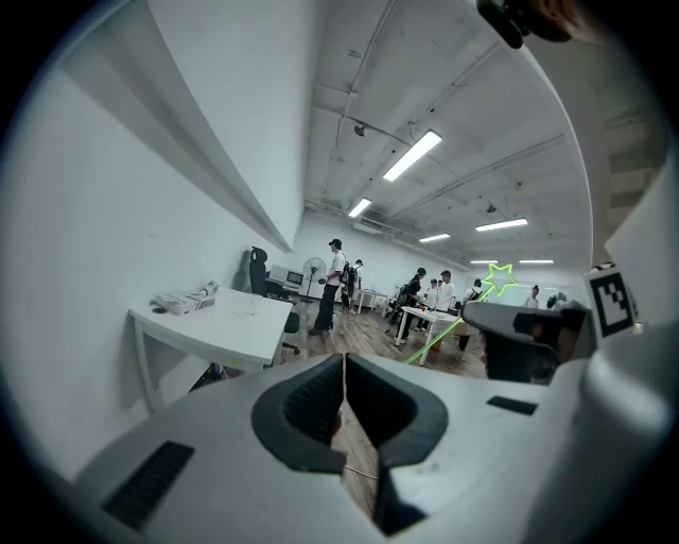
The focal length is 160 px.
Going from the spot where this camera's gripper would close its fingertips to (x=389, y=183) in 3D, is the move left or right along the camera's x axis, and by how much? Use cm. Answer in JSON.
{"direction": "right", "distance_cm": 111.3}

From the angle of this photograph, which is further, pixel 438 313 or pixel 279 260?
pixel 279 260

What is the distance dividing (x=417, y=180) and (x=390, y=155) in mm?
954

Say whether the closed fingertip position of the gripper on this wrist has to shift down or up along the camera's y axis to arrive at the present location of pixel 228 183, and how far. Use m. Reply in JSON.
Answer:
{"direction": "up", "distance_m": 0.654}

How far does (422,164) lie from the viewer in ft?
8.26

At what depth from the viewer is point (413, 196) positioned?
3705mm

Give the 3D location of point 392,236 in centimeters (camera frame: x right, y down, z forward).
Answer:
(176.1, -131.1, 546.3)

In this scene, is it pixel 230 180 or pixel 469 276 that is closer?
pixel 230 180

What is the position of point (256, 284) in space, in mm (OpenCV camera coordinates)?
(-865, 111, 1483)

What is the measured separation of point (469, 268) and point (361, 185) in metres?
5.49

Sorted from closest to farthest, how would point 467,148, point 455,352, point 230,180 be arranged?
point 230,180 < point 467,148 < point 455,352

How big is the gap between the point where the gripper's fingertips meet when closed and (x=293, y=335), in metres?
2.50

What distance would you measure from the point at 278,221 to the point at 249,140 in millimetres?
1430

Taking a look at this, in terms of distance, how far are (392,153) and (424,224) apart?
3.56 meters

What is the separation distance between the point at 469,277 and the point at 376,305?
412.5 cm

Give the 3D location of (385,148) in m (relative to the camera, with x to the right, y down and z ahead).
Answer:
(0.736, -2.137, 2.268)

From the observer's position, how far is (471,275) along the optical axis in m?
5.55

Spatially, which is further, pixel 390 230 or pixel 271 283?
pixel 390 230

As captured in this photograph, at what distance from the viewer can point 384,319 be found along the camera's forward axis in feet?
16.00

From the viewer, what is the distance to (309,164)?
9.658ft

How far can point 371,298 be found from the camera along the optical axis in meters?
5.87

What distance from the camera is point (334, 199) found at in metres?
4.67

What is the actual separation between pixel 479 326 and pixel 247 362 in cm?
57.9

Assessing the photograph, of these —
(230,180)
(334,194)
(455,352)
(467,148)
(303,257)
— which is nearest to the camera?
(230,180)

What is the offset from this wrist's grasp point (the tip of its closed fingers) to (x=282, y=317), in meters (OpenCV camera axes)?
(-0.353, 0.201, 0.761)

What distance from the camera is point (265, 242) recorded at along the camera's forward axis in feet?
7.49

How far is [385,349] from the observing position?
2574 millimetres
